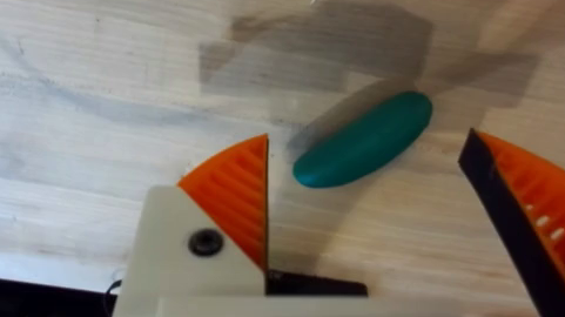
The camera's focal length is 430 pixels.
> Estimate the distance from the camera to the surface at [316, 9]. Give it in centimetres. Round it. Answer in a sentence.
The image puts the surface at [316, 9] at a depth of 22 centimeters.
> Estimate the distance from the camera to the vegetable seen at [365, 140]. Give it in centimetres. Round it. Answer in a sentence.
The image puts the vegetable seen at [365, 140] at a depth of 25 centimeters.
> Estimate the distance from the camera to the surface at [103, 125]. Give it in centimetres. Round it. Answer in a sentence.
The image puts the surface at [103, 125] at a depth of 27 centimeters.
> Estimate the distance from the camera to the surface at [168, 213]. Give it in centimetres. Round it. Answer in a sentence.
The image puts the surface at [168, 213] at a depth of 12 centimeters.
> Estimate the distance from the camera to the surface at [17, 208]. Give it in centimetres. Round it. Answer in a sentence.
The image puts the surface at [17, 208] at a depth of 31 centimeters.
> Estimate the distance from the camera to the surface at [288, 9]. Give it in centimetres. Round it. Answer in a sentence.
The image puts the surface at [288, 9] at a depth of 22 centimeters.
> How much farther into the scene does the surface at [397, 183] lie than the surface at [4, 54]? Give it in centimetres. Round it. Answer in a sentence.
Along the viewing axis, the surface at [397, 183] lies beyond the surface at [4, 54] by 5 centimeters.
